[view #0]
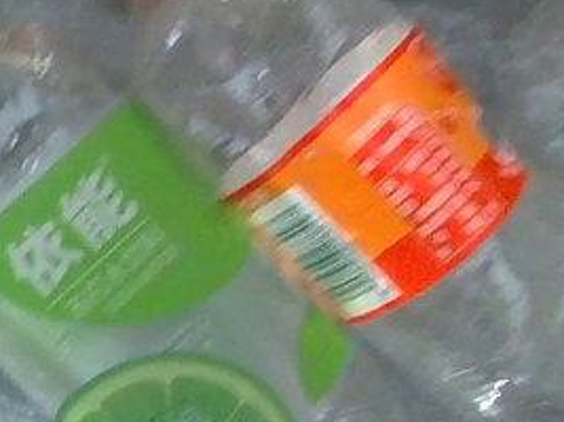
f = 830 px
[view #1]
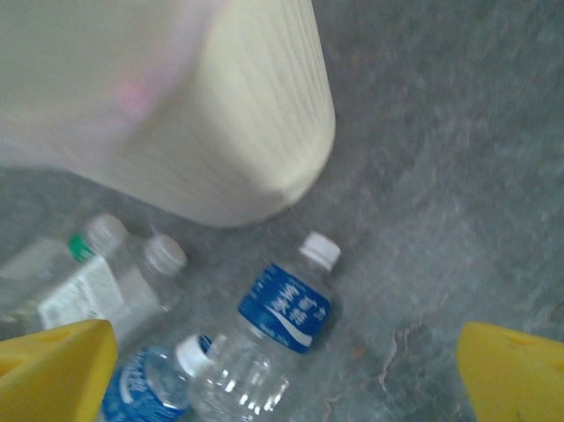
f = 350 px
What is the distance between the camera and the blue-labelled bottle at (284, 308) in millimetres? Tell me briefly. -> That's 254 mm.
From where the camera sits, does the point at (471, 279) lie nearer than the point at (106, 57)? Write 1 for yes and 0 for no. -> 0
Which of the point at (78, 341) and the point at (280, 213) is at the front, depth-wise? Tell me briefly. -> Going with the point at (78, 341).
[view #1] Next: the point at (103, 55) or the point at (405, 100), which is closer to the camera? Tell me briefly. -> The point at (103, 55), by the look of it.
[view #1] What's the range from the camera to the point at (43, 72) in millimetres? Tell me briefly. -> That's 137 mm.
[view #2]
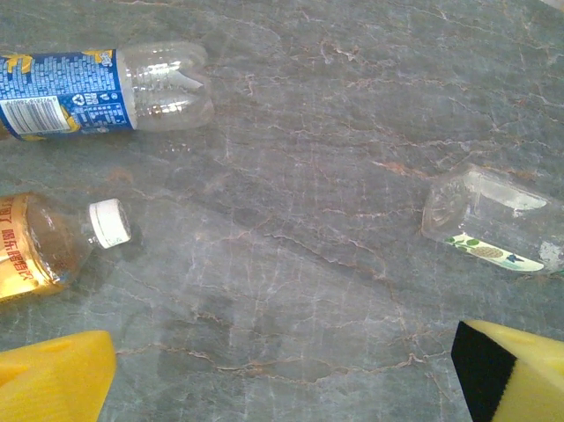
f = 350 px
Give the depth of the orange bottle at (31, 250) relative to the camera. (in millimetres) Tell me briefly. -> Estimated at 189 mm.
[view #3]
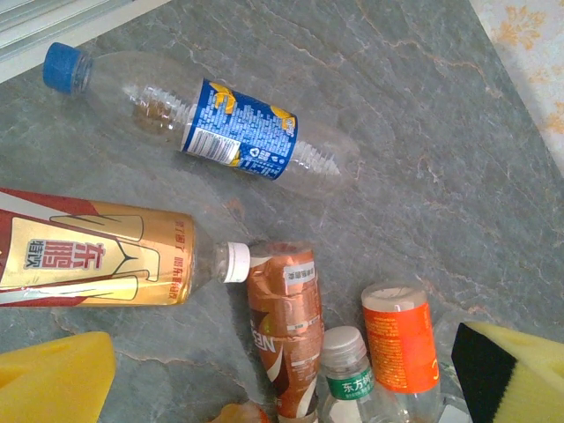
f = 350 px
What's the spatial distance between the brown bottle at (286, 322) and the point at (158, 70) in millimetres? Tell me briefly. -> It comes to 198 mm.
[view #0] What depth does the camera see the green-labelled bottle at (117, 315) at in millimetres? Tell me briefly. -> The camera is 162 mm from the green-labelled bottle at (117, 315).
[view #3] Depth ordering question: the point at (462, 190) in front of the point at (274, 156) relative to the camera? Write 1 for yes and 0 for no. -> 0
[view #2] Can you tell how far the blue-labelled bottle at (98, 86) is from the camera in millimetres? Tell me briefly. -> Depth: 229 mm.
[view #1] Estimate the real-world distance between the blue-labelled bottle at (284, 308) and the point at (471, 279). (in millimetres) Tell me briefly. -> roughly 153 mm
